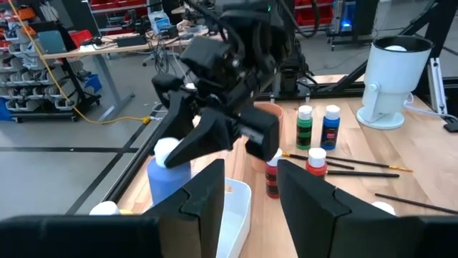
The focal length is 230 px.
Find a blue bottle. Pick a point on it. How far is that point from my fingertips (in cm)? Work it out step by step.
Where the fingertips would meet: pixel (252, 171), depth: about 11.0 cm
Blue bottle: pixel (167, 178), depth: about 25.8 cm
Ahead = object depth - fingertip depth = 25.8 - 11.0 = 14.8 cm
Right of the fingertips: about -8.0 cm
Down from the fingertips: about 3.4 cm
Distance = sqrt(ahead^2 + right^2 + down^2) = sqrt(14.8^2 + (-8.0)^2 + 3.4^2) = 17.2 cm
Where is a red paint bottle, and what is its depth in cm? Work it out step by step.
Location: (315, 165)
Opposite edges: (306, 163), (325, 163)
Apparent size = 325 - 306 = 19 px
True size: about 3.0 cm
Depth = focal length * true size / apparent size = 230 * 3.0 / 19 = 36.3 cm
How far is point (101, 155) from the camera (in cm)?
211.2
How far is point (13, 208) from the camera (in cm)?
168.7
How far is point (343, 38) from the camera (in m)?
3.965
